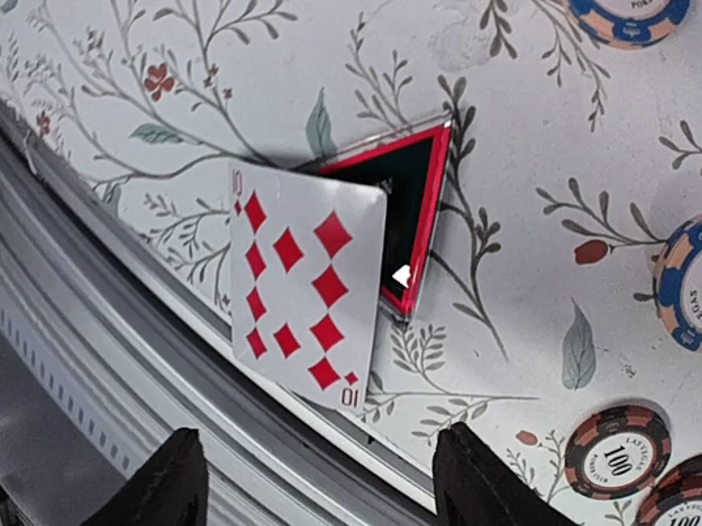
The gripper is, relative to the small red-black triangle in this image, on the left.
The displacement taking the small red-black triangle @ (x=407, y=167) to the playing card @ (x=307, y=232), expressed in the camera's left/right, up/down and forward/back, is 2.9 cm to the left, 1.9 cm down and 1.2 cm forward.
